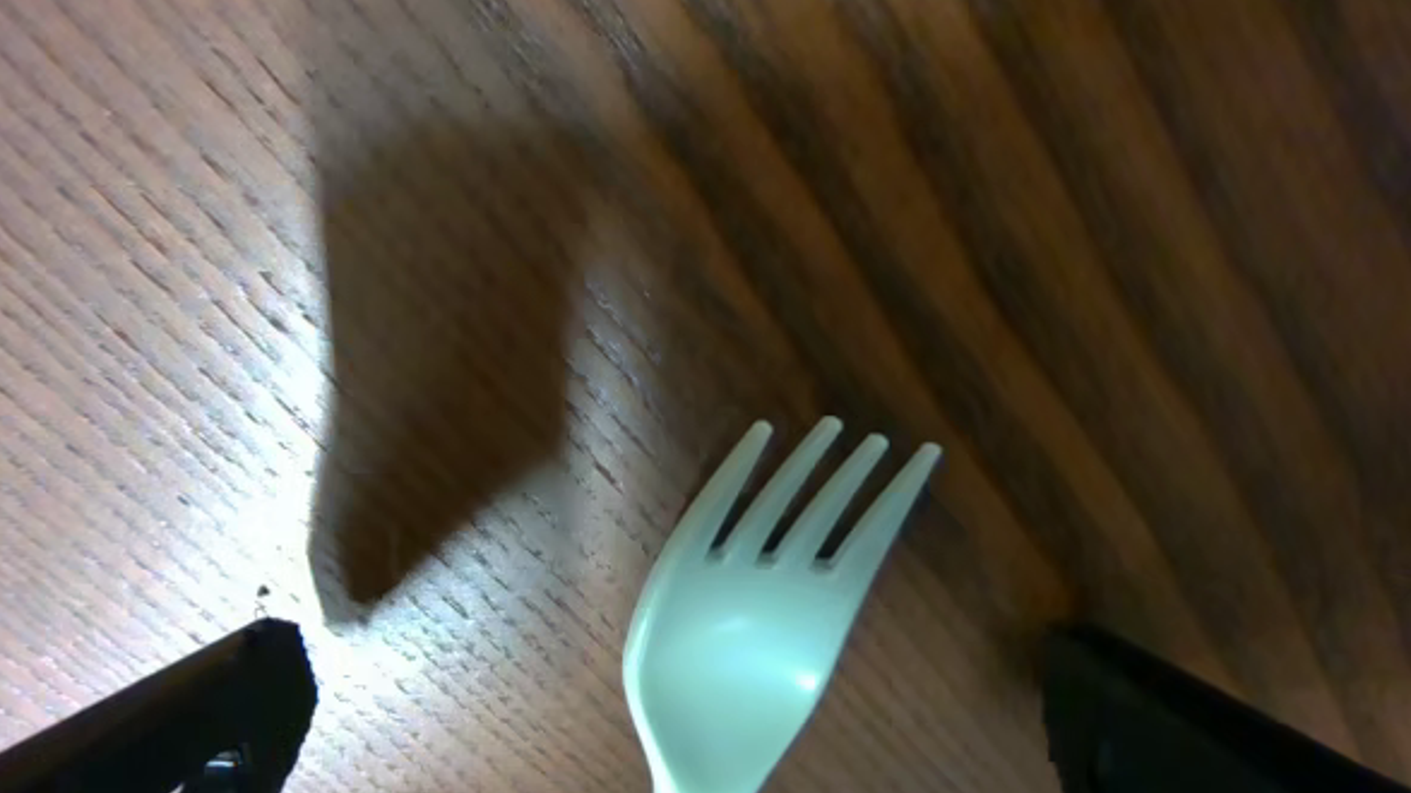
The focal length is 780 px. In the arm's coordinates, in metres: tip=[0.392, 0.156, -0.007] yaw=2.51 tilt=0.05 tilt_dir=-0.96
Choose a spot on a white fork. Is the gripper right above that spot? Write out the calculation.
White fork: at (743, 611)
Going straight down, the gripper lands at: (659, 663)
Gap right in the picture ≈ 0.010 m
Gap up in the picture ≈ 0.010 m
Picture right, in the arm's axes = (cos(yaw), sin(yaw)) = (cos(2.51), sin(2.51)) = (-0.807, 0.590)
Picture up, in the arm's axes = (-sin(yaw), cos(yaw)) = (-0.590, -0.807)
Move = gap right × picture right + gap up × picture up = 0.010 × (-0.807, 0.590) + 0.010 × (-0.590, -0.807) = (-0.014, -0.002) m
Target = tip + move = (0.392, 0.156) + (-0.014, -0.002) = (0.378, 0.154) m
Length of the move = √((-0.014)² + (-0.002)²) = 0.014 m
Lined up (within 0.02 m)? 0.014 < 0.02, so yes
